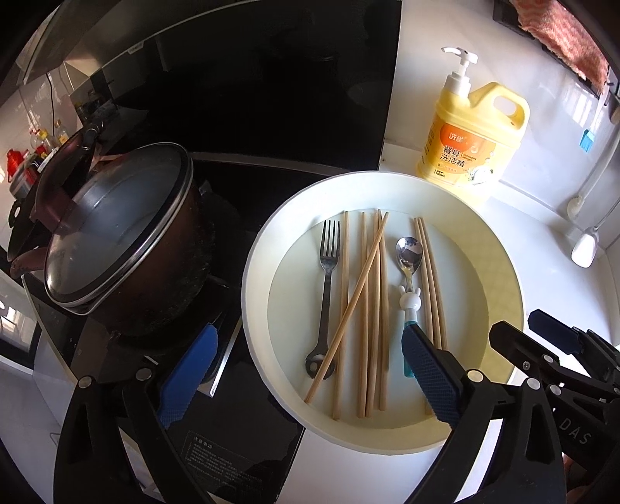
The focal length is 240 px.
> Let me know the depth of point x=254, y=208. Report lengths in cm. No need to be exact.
34cm
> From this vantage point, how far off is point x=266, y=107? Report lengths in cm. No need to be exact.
30cm
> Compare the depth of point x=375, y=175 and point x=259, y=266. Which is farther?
point x=375, y=175
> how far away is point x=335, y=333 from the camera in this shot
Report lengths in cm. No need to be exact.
22cm
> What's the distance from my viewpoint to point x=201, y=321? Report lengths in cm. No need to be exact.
20cm
